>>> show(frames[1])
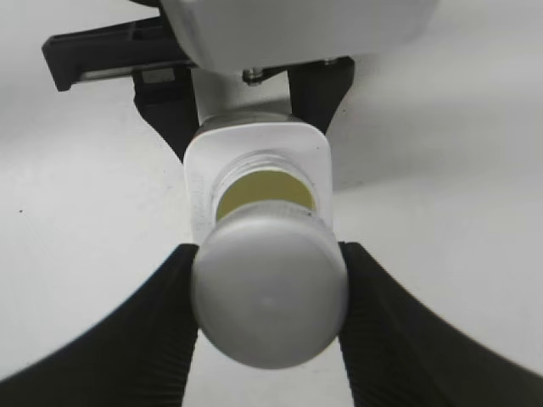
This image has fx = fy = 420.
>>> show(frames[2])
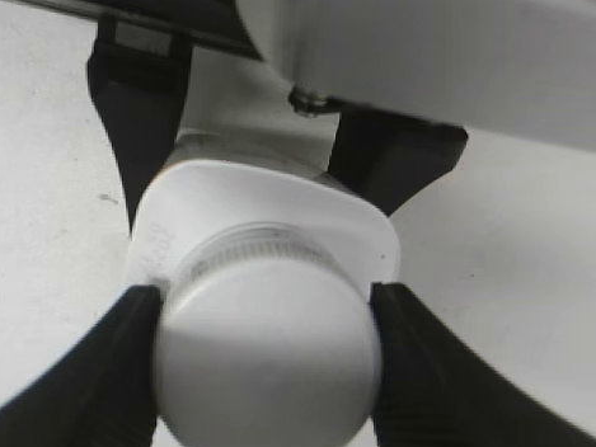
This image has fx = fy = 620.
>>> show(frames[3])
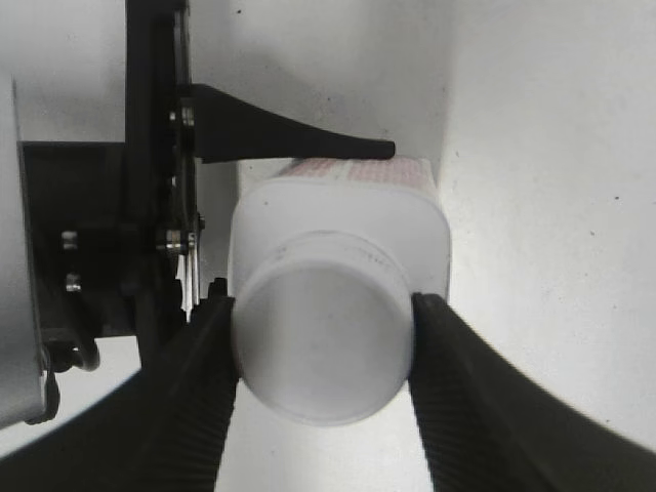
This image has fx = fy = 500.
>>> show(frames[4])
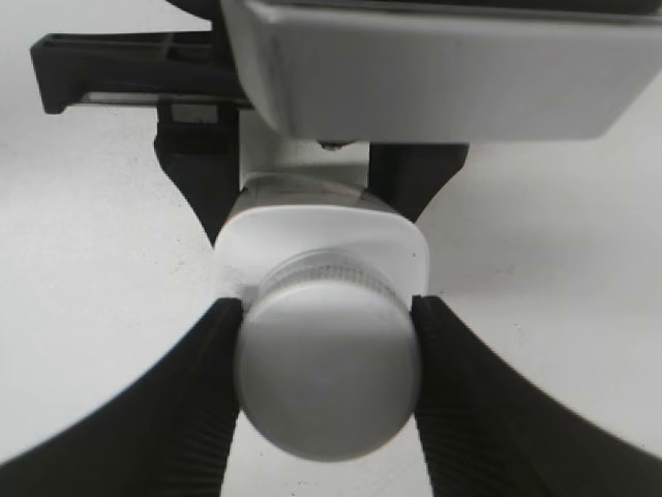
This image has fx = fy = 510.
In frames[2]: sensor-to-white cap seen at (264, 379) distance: 9 cm
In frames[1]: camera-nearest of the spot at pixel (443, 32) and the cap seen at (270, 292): The cap seen at (270, 292)
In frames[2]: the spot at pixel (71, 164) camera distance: 21 cm
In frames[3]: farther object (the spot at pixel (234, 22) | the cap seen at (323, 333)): The spot at pixel (234, 22)
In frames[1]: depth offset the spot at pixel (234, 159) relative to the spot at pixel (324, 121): -4 cm
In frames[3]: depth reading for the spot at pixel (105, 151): 14 cm
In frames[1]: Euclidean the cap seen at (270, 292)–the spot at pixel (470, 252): 22 cm
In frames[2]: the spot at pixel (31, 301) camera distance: 22 cm
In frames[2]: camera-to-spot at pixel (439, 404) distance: 8 cm
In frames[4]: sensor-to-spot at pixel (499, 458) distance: 7 cm
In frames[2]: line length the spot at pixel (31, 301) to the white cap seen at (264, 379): 16 cm
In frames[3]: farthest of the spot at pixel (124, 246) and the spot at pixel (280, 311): The spot at pixel (124, 246)
